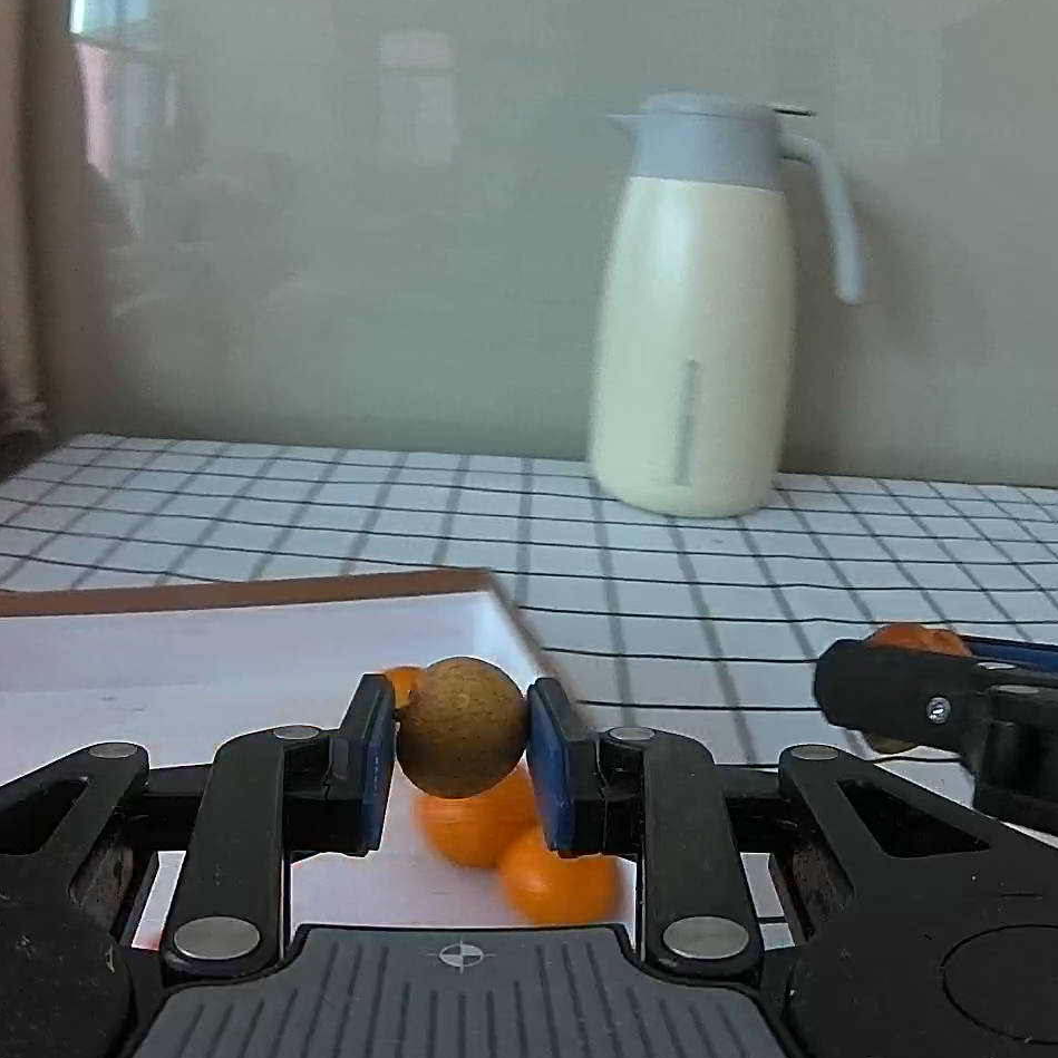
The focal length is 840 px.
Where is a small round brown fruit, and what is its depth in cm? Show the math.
Pixel: (465, 720)
Edge pixels: (453, 797), (473, 658)
Size in the image = √((473 - 453)² + (797 - 658)²) = 140 px
True size ≈ 2.4 cm
Distance = focal length × true size / size in the image = 840 × 2.4 / 140 = 14.4 cm
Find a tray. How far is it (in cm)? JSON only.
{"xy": [1, 685], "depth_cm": 31.0}
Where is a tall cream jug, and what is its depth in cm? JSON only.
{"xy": [700, 272], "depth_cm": 48.6}
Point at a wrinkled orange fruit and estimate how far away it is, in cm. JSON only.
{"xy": [546, 886], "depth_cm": 21.5}
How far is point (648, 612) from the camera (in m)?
0.418
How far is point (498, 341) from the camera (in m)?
0.648
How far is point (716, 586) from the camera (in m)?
0.449
